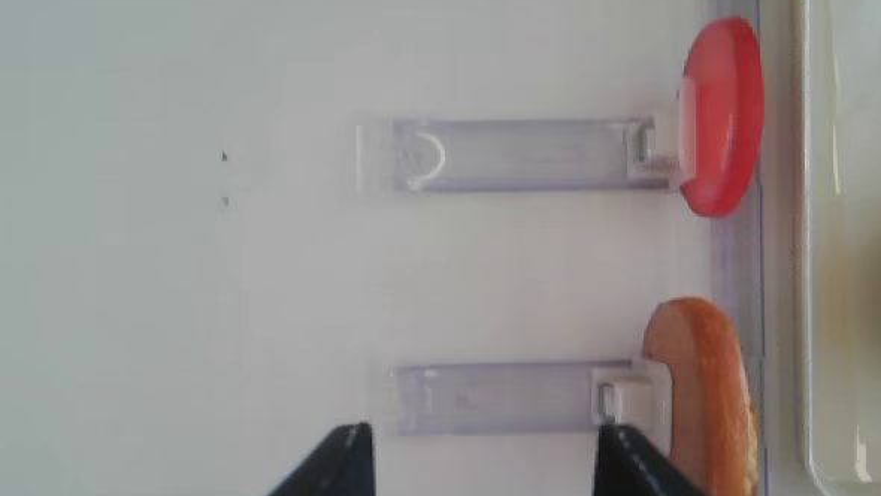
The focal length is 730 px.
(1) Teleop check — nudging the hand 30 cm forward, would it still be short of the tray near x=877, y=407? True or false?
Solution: false
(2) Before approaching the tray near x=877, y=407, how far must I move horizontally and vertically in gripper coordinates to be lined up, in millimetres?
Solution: right by 191 mm / down by 112 mm
